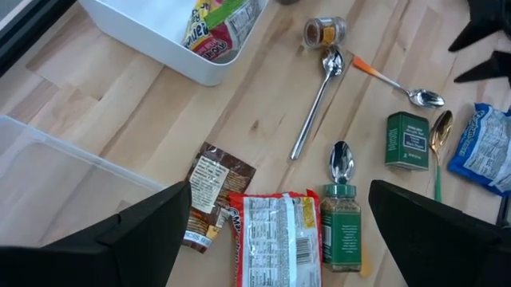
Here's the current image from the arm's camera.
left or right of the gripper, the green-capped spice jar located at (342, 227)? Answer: Right.
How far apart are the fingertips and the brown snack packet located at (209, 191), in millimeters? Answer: 220 millimeters.
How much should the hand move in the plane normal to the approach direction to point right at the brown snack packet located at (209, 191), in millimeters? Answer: 69 millimeters left, 105 millimeters down.
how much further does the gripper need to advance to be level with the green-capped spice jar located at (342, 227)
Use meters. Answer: 0.171 meters.
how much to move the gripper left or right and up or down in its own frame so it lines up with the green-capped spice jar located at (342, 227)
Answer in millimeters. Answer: 95 millimeters right, 150 millimeters down.
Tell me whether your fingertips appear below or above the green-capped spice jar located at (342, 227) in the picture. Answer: Above.
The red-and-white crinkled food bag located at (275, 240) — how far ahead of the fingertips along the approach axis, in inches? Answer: 6.0 inches.
